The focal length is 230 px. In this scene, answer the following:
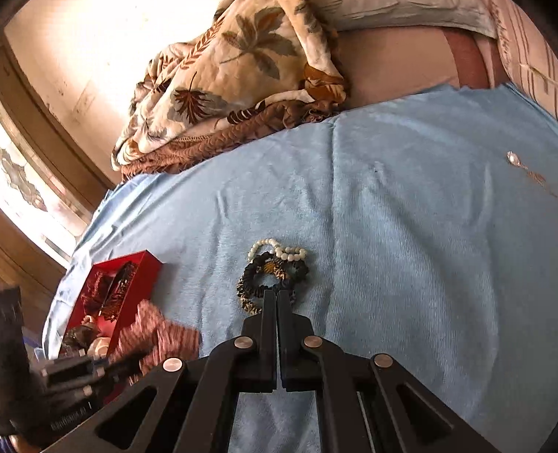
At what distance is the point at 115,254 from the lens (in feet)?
1.34

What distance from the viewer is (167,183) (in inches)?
20.95

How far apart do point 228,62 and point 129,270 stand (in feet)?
1.28

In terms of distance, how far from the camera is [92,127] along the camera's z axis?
864 millimetres

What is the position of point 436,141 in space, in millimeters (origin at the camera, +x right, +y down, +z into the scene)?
(199, -110, 219)

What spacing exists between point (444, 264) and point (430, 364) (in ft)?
0.25

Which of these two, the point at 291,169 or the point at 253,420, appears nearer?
the point at 253,420

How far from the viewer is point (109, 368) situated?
10.9 centimetres

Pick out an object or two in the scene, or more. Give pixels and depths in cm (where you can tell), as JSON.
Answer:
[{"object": "blurred scrunchie", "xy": [161, 336], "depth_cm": 13.8}, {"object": "red box", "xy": [153, 274], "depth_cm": 28.5}, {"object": "bracelets", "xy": [271, 278]}]

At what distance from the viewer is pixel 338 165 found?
0.27 metres

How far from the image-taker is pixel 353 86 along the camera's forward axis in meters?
0.36

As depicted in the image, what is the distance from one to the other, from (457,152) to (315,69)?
27.3 centimetres

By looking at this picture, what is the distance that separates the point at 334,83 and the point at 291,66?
0.277 feet

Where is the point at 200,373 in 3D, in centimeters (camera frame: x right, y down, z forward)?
(-2.6, 4.9, 6.1)

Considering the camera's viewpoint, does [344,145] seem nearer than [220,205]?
Yes

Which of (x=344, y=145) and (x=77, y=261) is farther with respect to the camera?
(x=77, y=261)

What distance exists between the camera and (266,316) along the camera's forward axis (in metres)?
0.10

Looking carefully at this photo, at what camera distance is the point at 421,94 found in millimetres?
307
